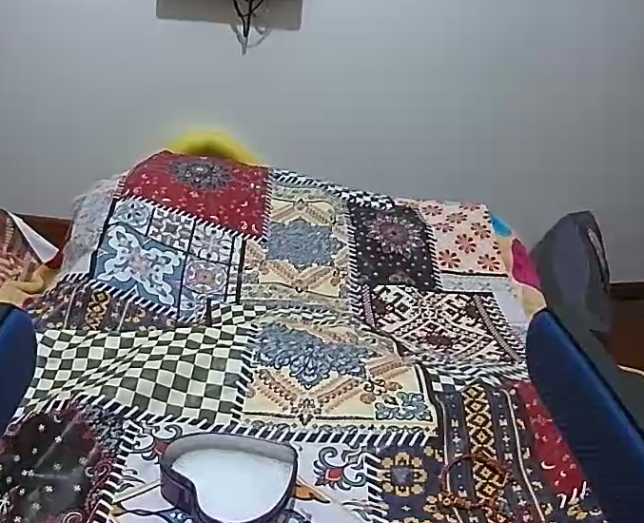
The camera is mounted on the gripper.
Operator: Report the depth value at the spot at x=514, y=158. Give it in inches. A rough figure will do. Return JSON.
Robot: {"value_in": 71}
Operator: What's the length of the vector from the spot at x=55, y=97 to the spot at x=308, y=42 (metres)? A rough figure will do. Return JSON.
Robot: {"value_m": 0.79}
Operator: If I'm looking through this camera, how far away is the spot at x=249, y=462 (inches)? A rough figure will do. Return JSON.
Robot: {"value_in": 17}
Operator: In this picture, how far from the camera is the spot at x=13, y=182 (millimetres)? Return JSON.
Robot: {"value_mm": 1685}
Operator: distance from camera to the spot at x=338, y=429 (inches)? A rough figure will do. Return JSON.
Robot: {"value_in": 20}
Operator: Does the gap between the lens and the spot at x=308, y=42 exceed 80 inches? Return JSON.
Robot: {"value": false}
